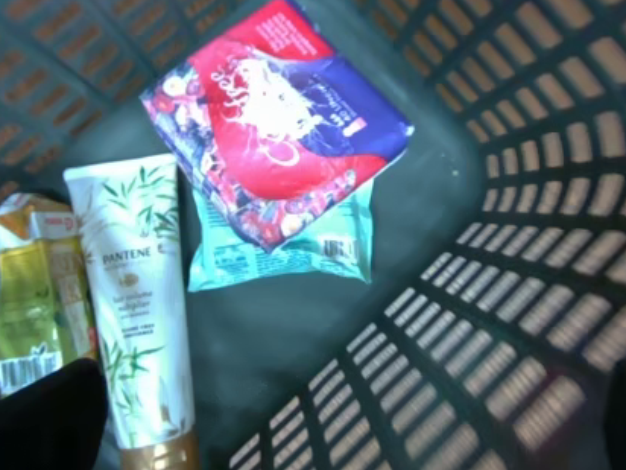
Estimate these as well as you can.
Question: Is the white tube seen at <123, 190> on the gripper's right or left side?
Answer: left

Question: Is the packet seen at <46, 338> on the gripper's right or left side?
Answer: left

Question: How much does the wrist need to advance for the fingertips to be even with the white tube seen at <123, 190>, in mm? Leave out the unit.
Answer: 235

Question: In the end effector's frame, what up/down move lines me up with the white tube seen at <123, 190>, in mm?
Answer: 62 down

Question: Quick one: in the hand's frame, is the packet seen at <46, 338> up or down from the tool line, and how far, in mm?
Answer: 122 down

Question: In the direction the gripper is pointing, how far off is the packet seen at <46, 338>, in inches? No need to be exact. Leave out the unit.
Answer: 6

